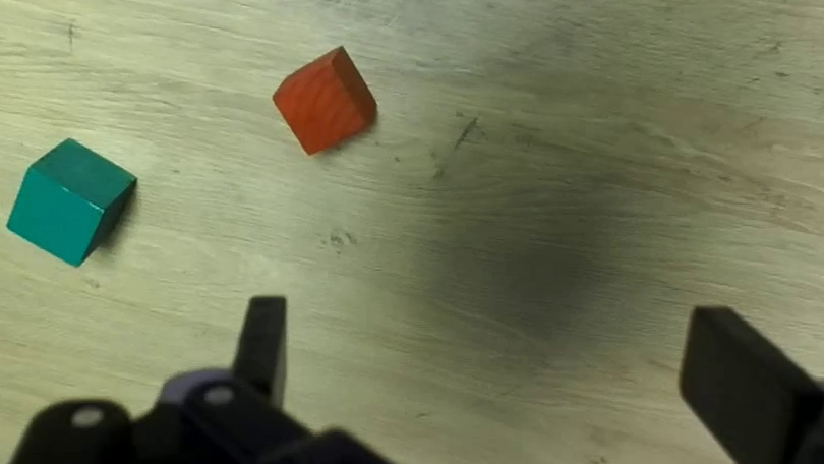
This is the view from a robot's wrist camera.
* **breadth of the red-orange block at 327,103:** 4.9 cm
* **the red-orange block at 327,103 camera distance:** 39.6 cm
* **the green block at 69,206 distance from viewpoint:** 44.4 cm
